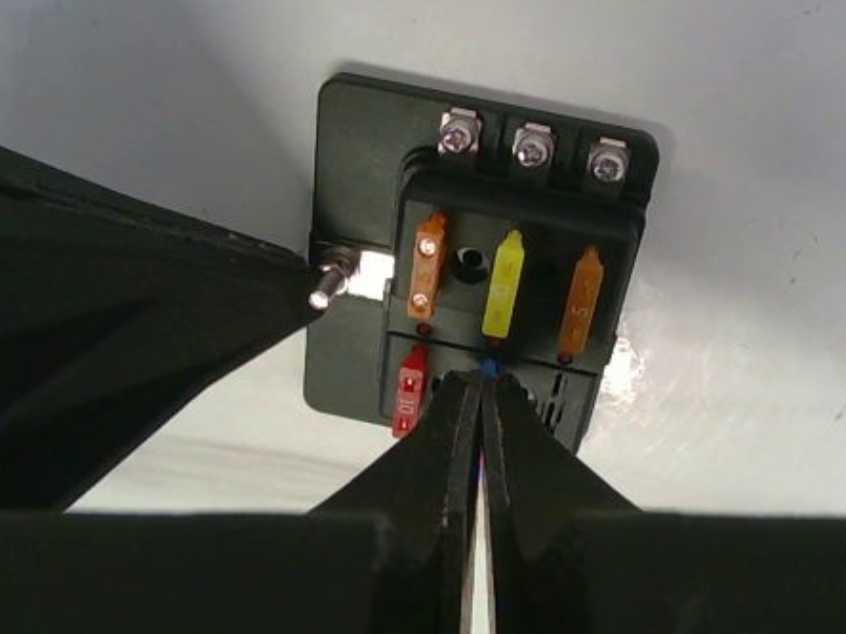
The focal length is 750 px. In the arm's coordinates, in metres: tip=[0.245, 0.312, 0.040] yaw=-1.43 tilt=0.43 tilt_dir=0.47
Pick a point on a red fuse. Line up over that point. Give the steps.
Red fuse: at (410, 379)
Where the gripper would land: (474, 364)
Offset right in the picture ≈ -0.012 m
Offset up in the picture ≈ -0.002 m
Picture right, in the arm's axes = (cos(yaw), sin(yaw)) = (cos(-1.43), sin(-1.43)) = (0.140, -0.990)
Picture up, in the arm's axes = (-sin(yaw), cos(yaw)) = (0.990, 0.140)
Move = offset right × picture right + offset up × picture up = -0.012 × (0.140, -0.990) + (-0.002) × (0.990, 0.140) = (-0.004, 0.012) m
Target = tip + move = (0.245, 0.312) + (-0.004, 0.012) = (0.241, 0.324) m
Length of the move = √((-0.004)² + 0.012²) = 0.013 m
Lined up before moving (within 0.02 m)? 0.013 < 0.02, so yes
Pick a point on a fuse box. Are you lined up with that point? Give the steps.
Fuse box: at (500, 212)
Where the gripper would land: (474, 364)
Offset right in the picture ≈ 0.006 m
Offset up in the picture ≈ 0.035 m
Picture right, in the arm's axes = (cos(yaw), sin(yaw)) = (cos(-1.43), sin(-1.43)) = (0.140, -0.990)
Picture up, in the arm's axes = (-sin(yaw), cos(yaw)) = (0.990, 0.140)
Move = offset right × picture right + offset up × picture up = 0.006 × (0.140, -0.990) + 0.035 × (0.990, 0.140) = (0.035, -0.001) m
Target = tip + move = (0.245, 0.312) + (0.035, -0.001) = (0.280, 0.311) m
Length of the move = √(0.035² + (-0.001)²) = 0.035 m
Lined up (within 0.02 m)? 0.035 ≥ 0.02, so no
